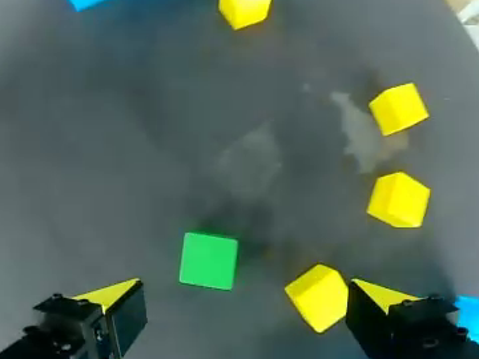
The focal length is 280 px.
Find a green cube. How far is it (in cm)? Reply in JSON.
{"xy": [209, 259], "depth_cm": 15.0}
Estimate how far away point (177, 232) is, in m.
0.18
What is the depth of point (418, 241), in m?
0.20
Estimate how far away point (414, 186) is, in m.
0.17
